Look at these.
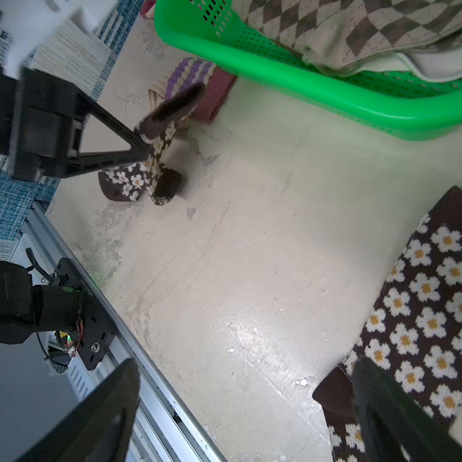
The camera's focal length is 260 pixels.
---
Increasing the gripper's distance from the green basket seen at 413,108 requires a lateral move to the left.
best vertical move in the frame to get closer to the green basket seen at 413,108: up
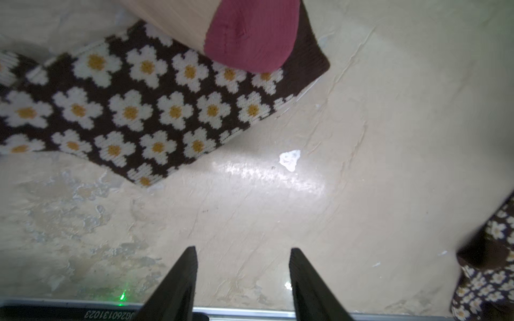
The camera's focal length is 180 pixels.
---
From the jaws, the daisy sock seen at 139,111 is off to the left as seen in the photo.
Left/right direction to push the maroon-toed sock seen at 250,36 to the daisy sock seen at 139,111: left.
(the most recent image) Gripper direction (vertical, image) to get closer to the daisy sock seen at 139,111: up.
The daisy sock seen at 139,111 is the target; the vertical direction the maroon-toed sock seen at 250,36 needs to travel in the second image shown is down.
